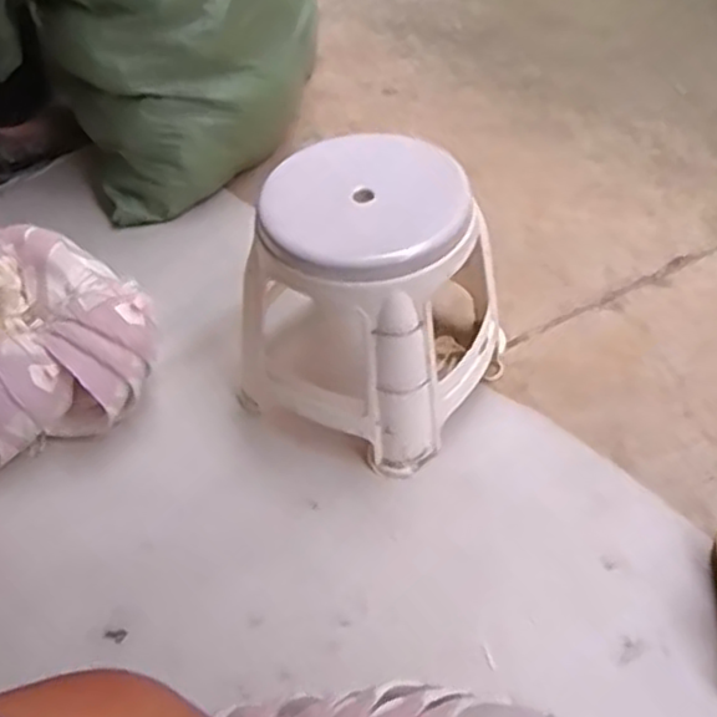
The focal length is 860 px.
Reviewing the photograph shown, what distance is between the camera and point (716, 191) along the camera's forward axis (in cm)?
144.0

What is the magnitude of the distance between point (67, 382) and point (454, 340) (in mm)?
533

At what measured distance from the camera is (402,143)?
3.395ft

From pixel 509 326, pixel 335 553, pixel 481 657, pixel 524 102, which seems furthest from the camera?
pixel 524 102

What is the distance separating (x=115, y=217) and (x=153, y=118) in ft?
0.627

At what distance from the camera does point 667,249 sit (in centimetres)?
135.8

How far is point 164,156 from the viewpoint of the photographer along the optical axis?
1338 mm

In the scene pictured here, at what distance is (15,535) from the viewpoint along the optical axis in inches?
40.67

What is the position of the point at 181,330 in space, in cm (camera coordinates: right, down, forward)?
(-27.3, -4.3, 129.0)

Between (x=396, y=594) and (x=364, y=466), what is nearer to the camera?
(x=396, y=594)

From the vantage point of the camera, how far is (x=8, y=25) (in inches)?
49.99

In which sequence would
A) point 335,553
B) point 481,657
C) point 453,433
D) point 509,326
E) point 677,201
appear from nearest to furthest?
point 481,657, point 335,553, point 453,433, point 509,326, point 677,201

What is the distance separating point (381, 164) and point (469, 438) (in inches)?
14.40

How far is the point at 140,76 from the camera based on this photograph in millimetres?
1250

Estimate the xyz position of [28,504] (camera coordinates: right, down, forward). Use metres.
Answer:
(-0.423, 0.187, 1.064)

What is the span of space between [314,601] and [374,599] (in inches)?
2.68

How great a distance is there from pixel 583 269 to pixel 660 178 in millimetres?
255

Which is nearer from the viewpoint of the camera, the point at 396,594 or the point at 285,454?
the point at 396,594

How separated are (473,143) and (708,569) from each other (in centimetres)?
84.9

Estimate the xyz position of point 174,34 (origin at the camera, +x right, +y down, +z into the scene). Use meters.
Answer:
(-0.269, -0.474, 1.224)

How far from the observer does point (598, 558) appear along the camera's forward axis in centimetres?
101.1

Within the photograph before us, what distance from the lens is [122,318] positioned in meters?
1.055

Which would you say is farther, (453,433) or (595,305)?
(595,305)
